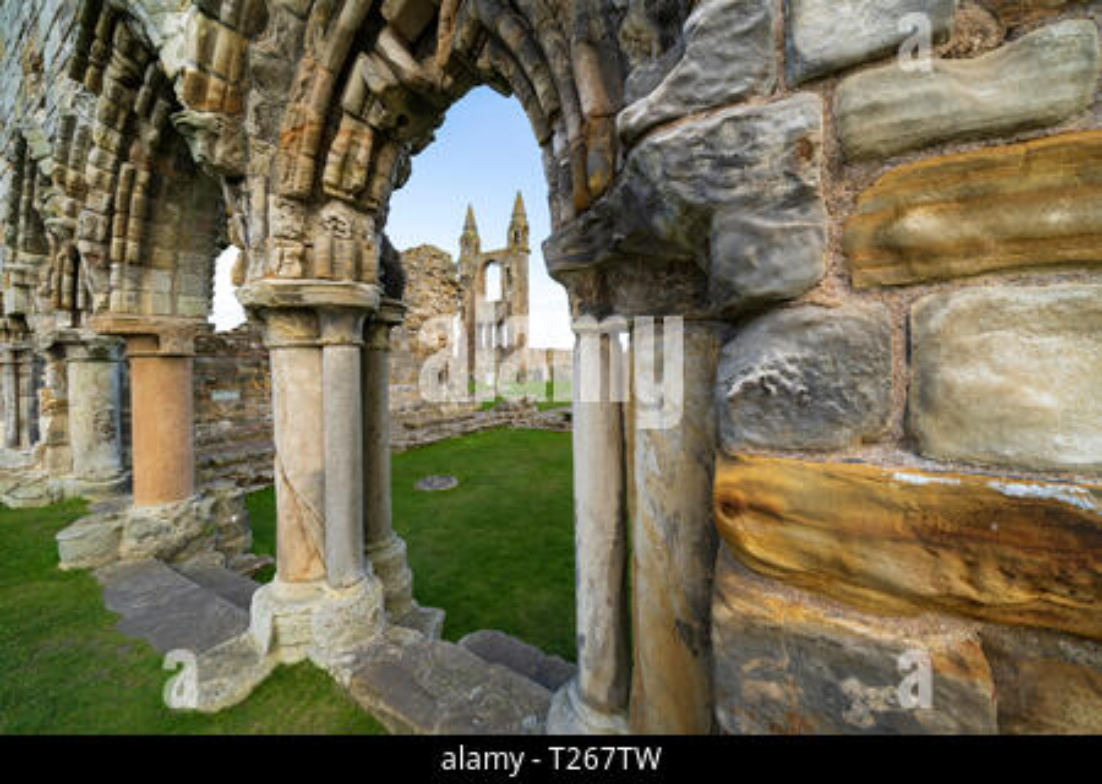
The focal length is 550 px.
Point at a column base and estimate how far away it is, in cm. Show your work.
Location: (285, 643)
Edge pixels: (165, 699), (380, 596)
Span in pixels = √((380 - 165)² + (699 - 596)²) = 238 px
Actual span ≈ 85.0 cm
Distance = focal length × actual span / span in pixels = 550 × 85.0 / 238 = 196.4 cm
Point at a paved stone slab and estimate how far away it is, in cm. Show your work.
Location: (444, 689)
Edge pixels: (356, 670), (547, 711)
Span in pixels = √((547 - 356)² + (711 - 670)²) = 195 px
Actual span ≈ 61.1 cm
Distance = focal length × actual span / span in pixels = 550 × 61.1 / 195 = 172.3 cm
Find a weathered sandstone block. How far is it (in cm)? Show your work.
Location: (838, 665)
Edge pixels: (713, 640), (993, 697)
Span in pixels = √((993 - 713)² + (697 - 640)²) = 286 px
Actual span ≈ 39.9 cm
Distance = focal length × actual span / span in pixels = 550 × 39.9 / 286 = 76.7 cm
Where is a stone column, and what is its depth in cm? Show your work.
Location: (598, 545)
Edge pixels: (593, 731), (598, 329)
Span in pixels = √((598 - 593)² + (731 - 329)²) = 402 px
Actual span ≈ 91.7 cm
Distance = focal length × actual span / span in pixels = 550 × 91.7 / 402 = 125.5 cm
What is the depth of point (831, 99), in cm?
76.9
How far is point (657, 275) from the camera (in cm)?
107.6
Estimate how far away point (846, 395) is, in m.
0.766
